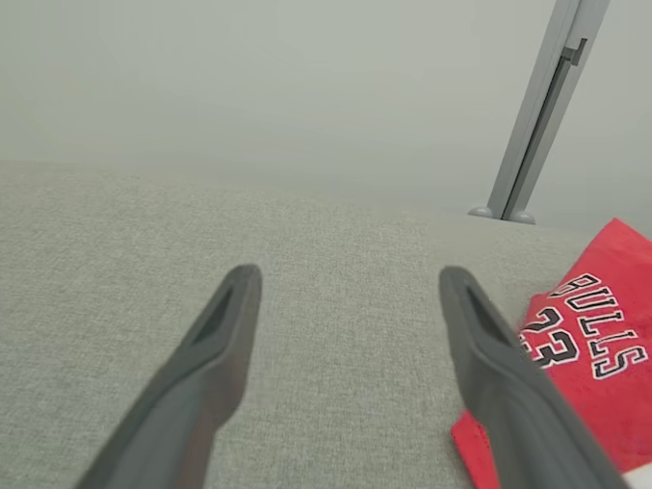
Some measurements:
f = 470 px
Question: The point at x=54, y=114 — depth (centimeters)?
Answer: Roughly 74.2 centimeters from the viewpoint.

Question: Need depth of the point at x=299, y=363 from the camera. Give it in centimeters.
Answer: 24.7 centimeters or so.

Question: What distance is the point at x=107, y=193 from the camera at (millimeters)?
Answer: Close to 401 millimeters.

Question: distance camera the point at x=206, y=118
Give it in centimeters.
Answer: Somewhere near 71.1 centimeters.

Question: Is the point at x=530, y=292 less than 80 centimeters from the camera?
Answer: Yes

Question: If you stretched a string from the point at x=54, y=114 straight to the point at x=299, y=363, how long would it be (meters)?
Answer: It's about 0.685 meters.

